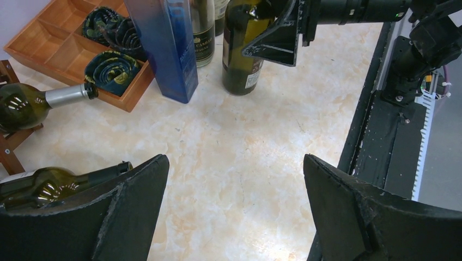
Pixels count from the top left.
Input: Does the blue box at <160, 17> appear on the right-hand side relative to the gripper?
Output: No.
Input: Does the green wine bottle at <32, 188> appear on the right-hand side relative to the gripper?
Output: No.
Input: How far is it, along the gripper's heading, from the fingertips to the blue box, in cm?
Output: Still 20.0 centimetres.
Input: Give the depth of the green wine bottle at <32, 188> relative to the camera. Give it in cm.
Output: Roughly 30.7 centimetres.
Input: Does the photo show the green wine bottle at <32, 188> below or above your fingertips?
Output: The green wine bottle at <32, 188> appears below the fingertips in the photo.
